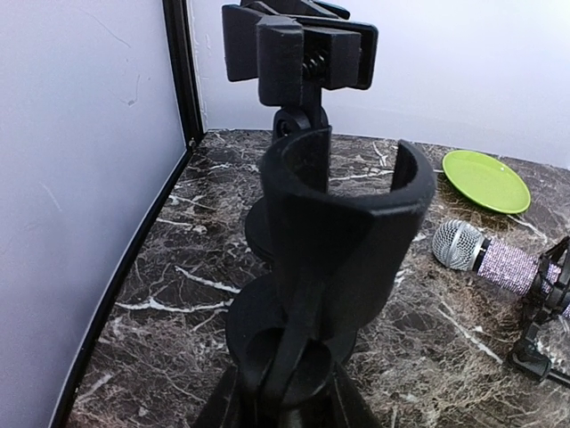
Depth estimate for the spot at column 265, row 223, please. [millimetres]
316 millimetres
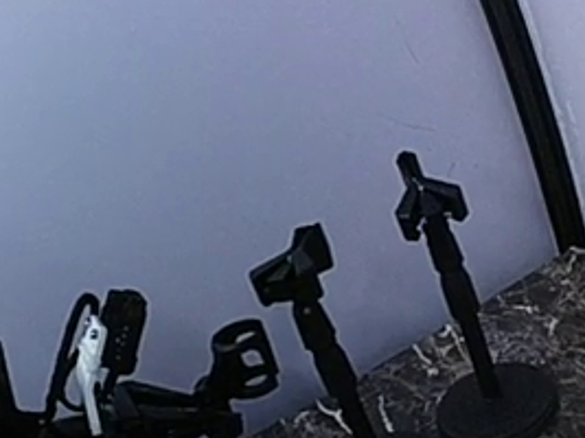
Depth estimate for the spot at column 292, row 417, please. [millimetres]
750 millimetres
